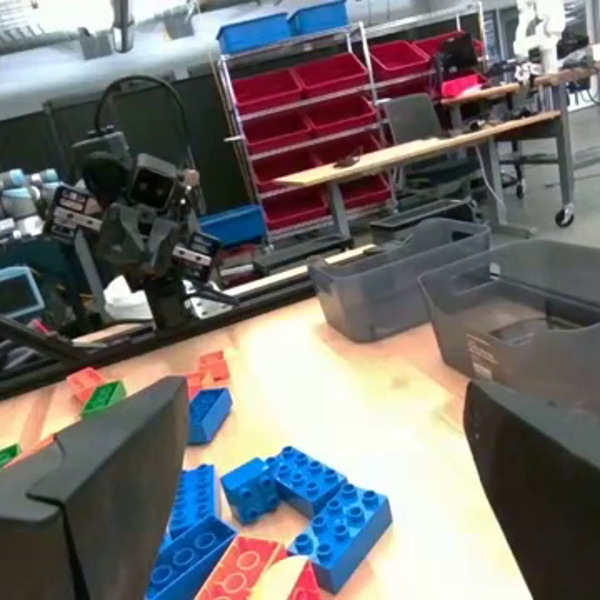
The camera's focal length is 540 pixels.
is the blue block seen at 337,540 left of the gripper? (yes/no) No
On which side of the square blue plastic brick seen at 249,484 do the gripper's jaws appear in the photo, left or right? Right
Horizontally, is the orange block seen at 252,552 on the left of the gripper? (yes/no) Yes
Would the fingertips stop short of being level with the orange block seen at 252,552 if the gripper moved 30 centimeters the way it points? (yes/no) No
